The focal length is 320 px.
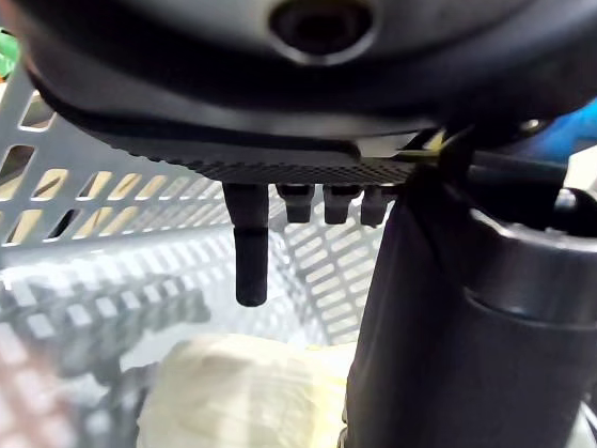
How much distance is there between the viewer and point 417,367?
0.05m

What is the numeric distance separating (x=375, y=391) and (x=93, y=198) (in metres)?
0.18

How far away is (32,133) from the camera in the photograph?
130 mm

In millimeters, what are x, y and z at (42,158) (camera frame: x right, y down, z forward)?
(-105, -27, 140)

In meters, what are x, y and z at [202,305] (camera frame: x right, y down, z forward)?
(-0.075, 0.064, 0.252)

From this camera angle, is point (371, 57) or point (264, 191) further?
point (264, 191)

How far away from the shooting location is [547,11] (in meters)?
0.04

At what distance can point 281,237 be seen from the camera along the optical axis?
0.34 m

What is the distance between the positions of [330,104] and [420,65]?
0.01m

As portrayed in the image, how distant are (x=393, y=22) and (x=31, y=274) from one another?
222mm

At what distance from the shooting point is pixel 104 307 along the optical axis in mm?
204

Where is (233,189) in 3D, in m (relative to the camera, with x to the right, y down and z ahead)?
(-0.024, -0.012, 0.119)

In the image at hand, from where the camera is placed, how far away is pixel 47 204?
0.529 ft

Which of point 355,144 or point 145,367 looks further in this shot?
point 145,367

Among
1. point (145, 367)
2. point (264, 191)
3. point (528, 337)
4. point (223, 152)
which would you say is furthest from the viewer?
point (145, 367)

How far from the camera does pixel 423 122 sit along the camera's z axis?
0.05m

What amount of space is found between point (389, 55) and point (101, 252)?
0.741 feet

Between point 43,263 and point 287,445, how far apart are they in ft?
0.55

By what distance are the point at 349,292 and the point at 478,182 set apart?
0.28m

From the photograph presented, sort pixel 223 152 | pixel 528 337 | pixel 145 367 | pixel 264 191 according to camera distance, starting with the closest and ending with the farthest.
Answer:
pixel 528 337 < pixel 223 152 < pixel 264 191 < pixel 145 367

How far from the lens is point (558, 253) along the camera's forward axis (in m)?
0.04

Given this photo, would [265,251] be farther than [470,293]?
Yes

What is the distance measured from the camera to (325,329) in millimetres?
327
